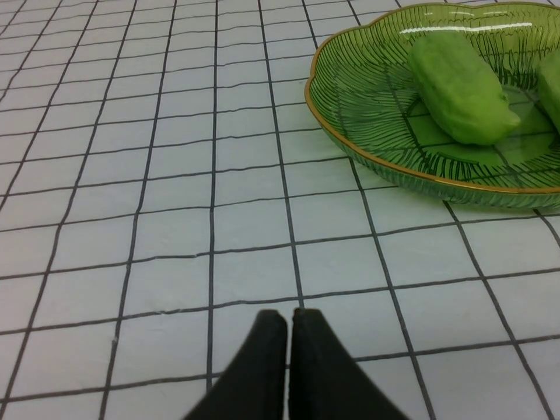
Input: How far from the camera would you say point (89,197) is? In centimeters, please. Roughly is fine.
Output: 35 cm
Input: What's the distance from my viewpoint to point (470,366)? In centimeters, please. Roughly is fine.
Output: 24 cm
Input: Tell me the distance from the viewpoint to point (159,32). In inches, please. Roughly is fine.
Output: 21 in
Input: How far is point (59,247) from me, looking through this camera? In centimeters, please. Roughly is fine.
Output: 32 cm
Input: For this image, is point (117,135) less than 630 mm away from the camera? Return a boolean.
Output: true
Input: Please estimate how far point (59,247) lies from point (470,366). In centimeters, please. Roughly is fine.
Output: 24 cm
